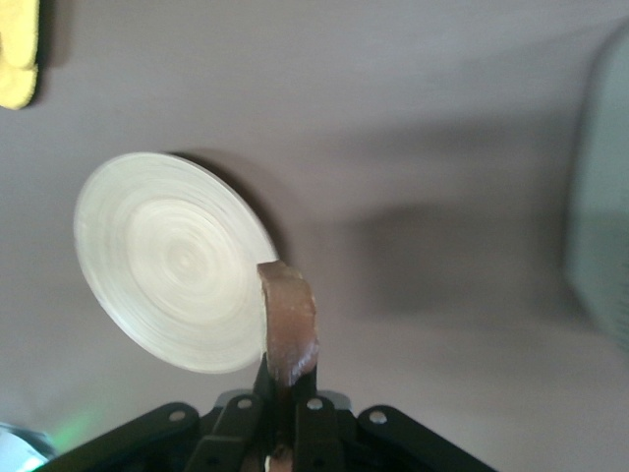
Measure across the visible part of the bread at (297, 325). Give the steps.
Real span ≈ 1.8 cm
Edges: (266, 329), (316, 324)
Span in the image = √((316 − 266)² + (329 − 324)²) = 50 px
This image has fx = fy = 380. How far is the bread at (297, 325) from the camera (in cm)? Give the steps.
Distance = focal length × real span ÷ span in the image = 380 × 1.8 ÷ 50 = 13.7 cm
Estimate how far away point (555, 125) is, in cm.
33.0
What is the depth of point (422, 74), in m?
0.348
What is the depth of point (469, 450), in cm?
48.7
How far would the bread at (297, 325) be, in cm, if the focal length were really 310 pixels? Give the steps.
Distance = focal length × real span ÷ span in the image = 310 × 1.8 ÷ 50 = 11.2 cm
